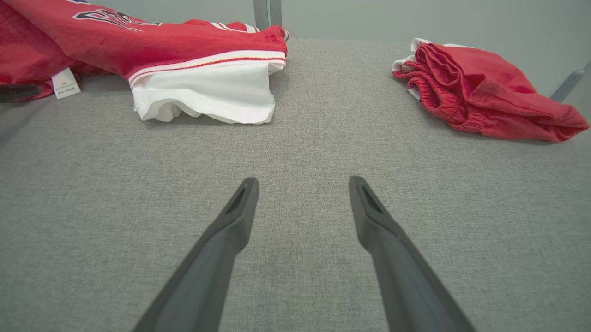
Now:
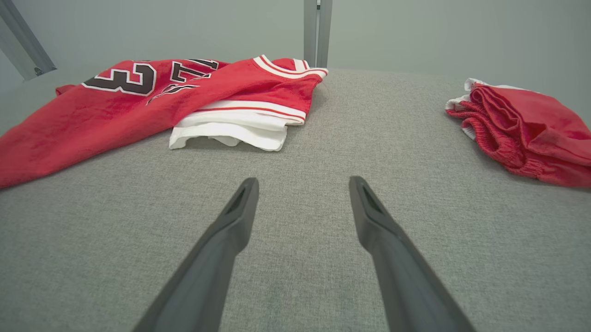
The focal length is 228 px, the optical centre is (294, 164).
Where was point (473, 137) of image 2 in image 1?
[418, 97]
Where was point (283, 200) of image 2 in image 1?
[215, 176]
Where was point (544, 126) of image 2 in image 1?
[482, 77]
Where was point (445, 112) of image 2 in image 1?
[392, 75]
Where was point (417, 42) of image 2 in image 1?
[372, 12]
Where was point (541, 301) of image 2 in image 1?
[484, 253]
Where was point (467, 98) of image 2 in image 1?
[412, 59]
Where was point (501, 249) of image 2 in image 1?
[444, 205]
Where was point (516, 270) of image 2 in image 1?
[459, 224]
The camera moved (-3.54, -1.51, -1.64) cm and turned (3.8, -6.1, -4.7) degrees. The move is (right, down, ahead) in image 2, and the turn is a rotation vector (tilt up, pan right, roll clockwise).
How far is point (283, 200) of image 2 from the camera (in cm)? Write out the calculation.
Same point in image 1: (215, 176)
Lens distortion: small
Corrected for the turn = (215, 176) rotated by (-3.8, 6.1, 4.7) degrees = (240, 185)
Disparity in x = 240 - 283 = -43 px
Pixels from centre = 240 - 294 = -54 px
Depth = (focal length * move right - pixels from centre * move ahead) / disparity = (228 * (-3.54) - (-54) * (-1.64)) / (-43) = (-807.12 - 88.56) / (-43) = -895.68 / (-43) = 20.8 cm
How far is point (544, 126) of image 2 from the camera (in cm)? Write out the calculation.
Same point in image 1: (482, 77)
Lens distortion: too large to triangulate
Depth by eye ~ 19.1 cm
